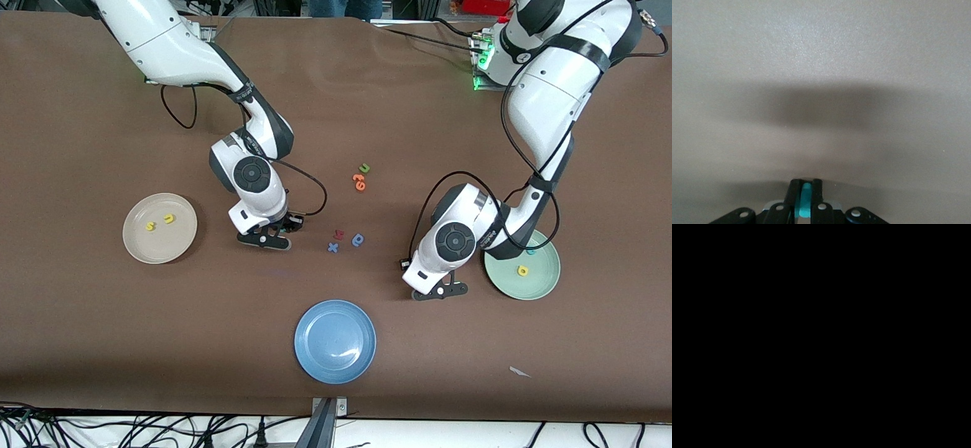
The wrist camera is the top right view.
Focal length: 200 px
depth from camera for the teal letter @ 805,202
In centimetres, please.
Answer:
Approximately 14.2 centimetres.
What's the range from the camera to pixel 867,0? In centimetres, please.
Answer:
12.9 centimetres from the camera.
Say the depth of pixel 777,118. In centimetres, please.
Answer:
Roughly 14.4 centimetres.
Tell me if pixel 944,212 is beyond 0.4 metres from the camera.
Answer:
No.
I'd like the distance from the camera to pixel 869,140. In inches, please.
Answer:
It's 5.8 inches away.
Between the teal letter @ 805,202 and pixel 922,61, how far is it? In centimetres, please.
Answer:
Somewhere around 12.7 centimetres.
